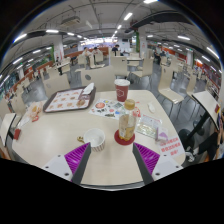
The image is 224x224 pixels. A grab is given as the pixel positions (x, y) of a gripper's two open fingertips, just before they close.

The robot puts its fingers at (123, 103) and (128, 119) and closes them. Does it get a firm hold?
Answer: Yes

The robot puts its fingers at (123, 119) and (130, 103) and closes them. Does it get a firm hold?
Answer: Yes

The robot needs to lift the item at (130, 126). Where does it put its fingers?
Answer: [[114, 109], [142, 111]]

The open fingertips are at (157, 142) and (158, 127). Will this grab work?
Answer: Yes

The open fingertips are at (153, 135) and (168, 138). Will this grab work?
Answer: Yes

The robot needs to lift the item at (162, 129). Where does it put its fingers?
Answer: [[153, 133], [168, 136]]

